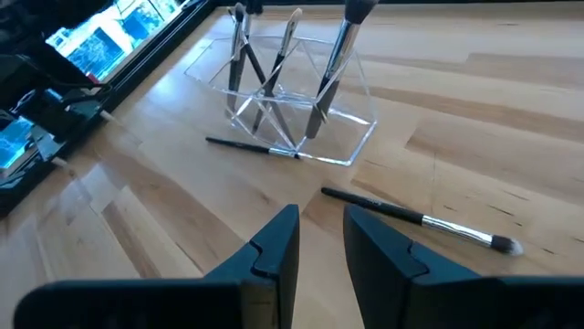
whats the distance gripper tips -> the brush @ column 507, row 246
12.7 centimetres
